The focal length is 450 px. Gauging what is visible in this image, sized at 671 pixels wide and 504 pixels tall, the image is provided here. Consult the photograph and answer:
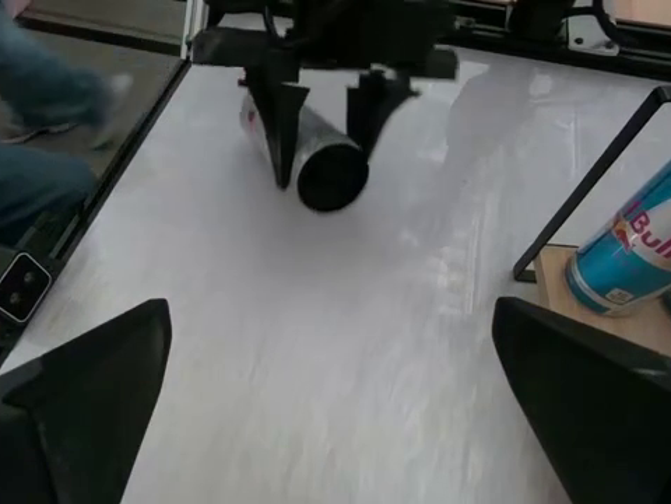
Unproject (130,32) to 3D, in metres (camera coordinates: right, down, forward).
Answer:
(-0.818, -0.876, 1.737)

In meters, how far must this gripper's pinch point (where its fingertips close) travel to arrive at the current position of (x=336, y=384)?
0.233

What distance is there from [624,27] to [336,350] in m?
0.510

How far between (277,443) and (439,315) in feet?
0.511

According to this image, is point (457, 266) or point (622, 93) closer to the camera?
point (457, 266)

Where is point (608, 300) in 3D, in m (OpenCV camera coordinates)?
(0.173, 0.031, 0.307)

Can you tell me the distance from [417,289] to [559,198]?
6.67 inches

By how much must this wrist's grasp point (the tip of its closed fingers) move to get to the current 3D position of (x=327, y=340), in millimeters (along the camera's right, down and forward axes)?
(-6, 49, 237)

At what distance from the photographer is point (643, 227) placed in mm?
262

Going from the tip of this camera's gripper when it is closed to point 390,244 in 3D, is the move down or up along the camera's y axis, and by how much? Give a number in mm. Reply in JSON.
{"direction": "up", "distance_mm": 25}

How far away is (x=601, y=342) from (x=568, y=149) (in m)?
0.439

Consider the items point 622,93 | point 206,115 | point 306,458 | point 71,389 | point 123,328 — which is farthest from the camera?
point 622,93

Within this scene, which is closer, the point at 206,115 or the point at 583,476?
the point at 583,476

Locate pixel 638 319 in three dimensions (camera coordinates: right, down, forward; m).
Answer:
(0.200, 0.045, 0.323)

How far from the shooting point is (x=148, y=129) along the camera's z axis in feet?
1.475

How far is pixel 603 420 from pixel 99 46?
2.043m

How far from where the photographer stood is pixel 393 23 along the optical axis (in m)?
0.264

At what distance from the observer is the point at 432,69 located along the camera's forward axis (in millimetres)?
320

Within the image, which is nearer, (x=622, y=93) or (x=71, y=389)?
(x=71, y=389)

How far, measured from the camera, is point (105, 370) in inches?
2.85

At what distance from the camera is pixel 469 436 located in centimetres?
32.0

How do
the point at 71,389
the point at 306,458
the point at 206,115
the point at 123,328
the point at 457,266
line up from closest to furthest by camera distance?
the point at 71,389 < the point at 123,328 < the point at 306,458 < the point at 457,266 < the point at 206,115

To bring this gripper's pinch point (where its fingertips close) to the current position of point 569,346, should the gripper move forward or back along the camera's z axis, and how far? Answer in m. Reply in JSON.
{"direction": "back", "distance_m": 0.023}

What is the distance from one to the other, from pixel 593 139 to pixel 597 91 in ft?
0.248

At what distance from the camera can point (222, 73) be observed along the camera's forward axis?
1.636 ft

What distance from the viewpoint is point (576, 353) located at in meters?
0.085

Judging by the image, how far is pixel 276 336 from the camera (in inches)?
13.59
